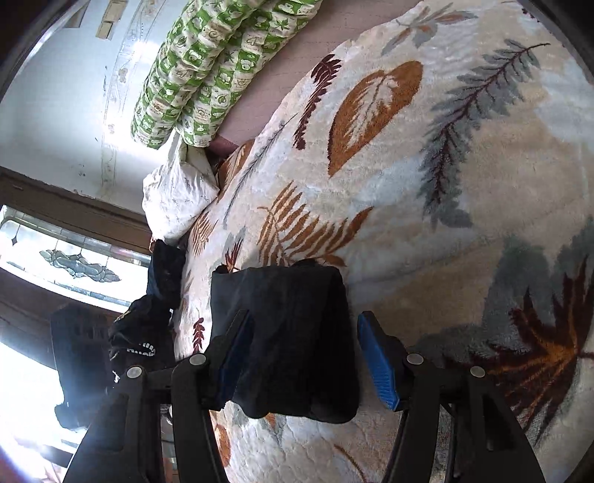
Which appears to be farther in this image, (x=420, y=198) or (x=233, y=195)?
(x=233, y=195)

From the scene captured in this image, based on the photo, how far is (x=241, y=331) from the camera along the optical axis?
100mm

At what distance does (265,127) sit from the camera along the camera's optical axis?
45.4 centimetres

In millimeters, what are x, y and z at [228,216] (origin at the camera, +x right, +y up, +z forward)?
(-152, 80, 441)

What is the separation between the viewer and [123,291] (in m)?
0.98

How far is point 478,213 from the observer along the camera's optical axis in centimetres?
10.7

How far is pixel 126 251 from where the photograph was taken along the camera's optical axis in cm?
104.4

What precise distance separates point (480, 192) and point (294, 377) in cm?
17.6

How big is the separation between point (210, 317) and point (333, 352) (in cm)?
29.4

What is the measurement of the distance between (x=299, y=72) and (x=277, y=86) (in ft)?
0.19

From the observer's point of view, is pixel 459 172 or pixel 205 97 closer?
pixel 459 172

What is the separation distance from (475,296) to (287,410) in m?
0.14

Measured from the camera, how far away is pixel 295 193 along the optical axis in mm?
271

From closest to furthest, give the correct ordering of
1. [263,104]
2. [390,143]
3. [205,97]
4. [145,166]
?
[390,143]
[205,97]
[263,104]
[145,166]

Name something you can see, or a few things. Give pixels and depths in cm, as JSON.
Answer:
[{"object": "pants", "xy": [290, 334], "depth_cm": 16.0}]

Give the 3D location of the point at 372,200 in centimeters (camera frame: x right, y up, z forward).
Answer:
(5.8, 4.6, 17.9)

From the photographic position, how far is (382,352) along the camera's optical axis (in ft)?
0.27

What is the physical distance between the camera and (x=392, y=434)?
0.346ft
